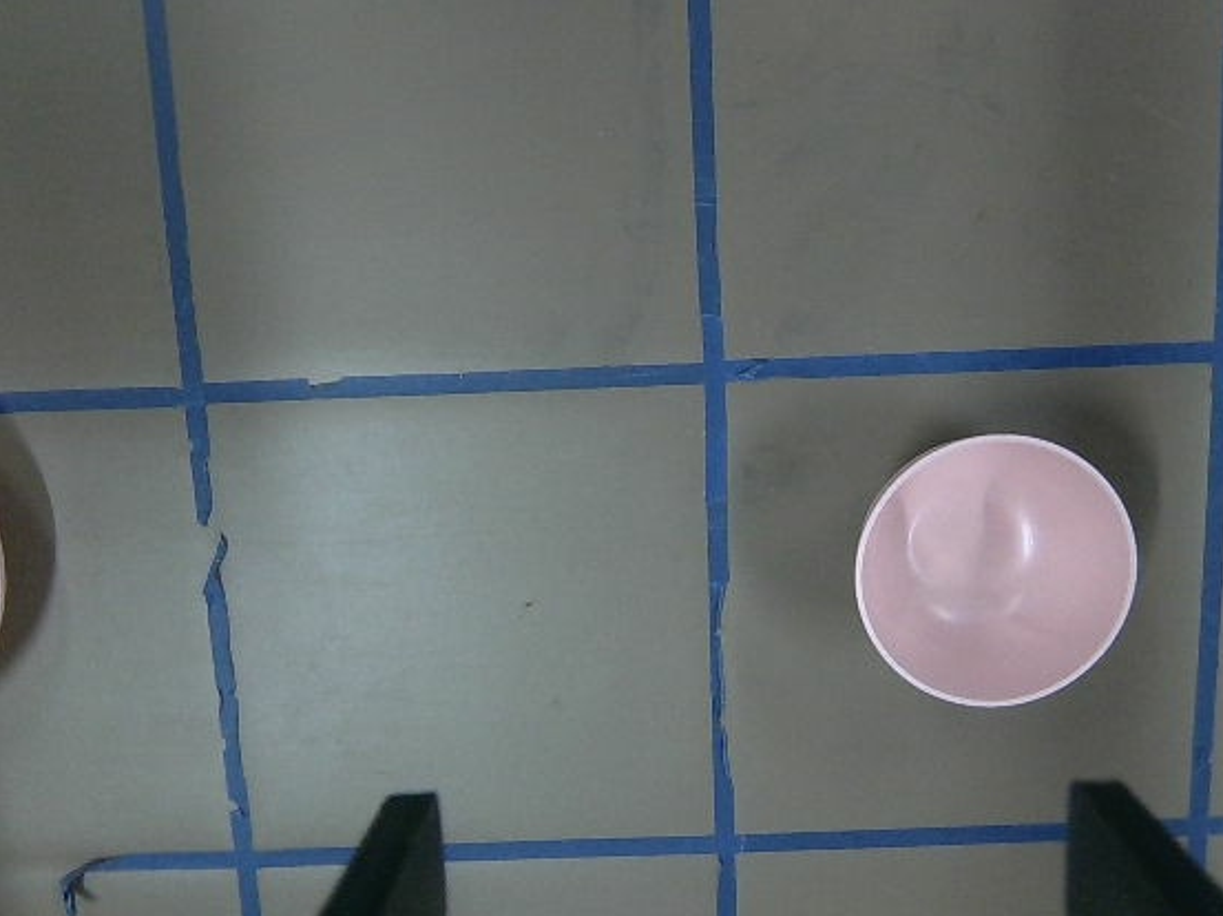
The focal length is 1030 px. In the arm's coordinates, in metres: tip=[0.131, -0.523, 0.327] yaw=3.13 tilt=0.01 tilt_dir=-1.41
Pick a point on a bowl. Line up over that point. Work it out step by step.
Bowl: at (994, 560)
Spot straight below the gripper: (705, 497)
Error right in the image ≈ 0.134 m
Error up in the image ≈ -0.032 m
Image right, in the arm's axes = (cos(yaw), sin(yaw)) = (cos(3.13), sin(3.13)) = (-1.000, 0.012)
Image up, in the arm's axes = (-sin(yaw), cos(yaw)) = (-0.012, -1.000)
Move = error right × image right + error up × image up = 0.134 × (-1.000, 0.012) + (-0.032) × (-0.012, -1.000) = (-0.134, 0.034) m
Target = tip + move = (0.131, -0.523) + (-0.134, 0.034) = (-0.003, -0.489) m
Length of the move = √((-0.134)² + 0.034²) = 0.138 m
Lined up before the move (within 0.02 m)? 0.138 ≥ 0.02, so no
